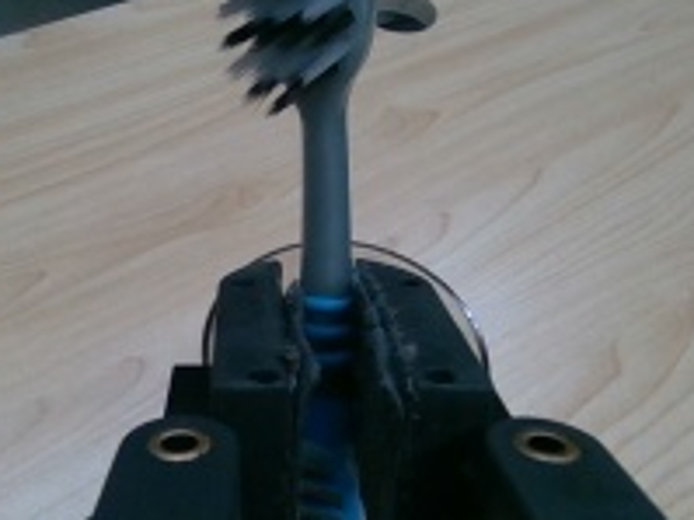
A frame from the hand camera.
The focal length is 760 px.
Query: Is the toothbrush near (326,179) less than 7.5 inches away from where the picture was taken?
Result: yes
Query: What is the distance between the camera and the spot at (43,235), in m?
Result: 0.337 metres
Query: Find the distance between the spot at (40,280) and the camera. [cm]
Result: 32.1 centimetres
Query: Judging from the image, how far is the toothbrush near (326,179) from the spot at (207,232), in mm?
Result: 269 millimetres
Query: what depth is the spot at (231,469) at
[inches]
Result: 2.7 inches
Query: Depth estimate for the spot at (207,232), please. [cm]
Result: 35.3 centimetres
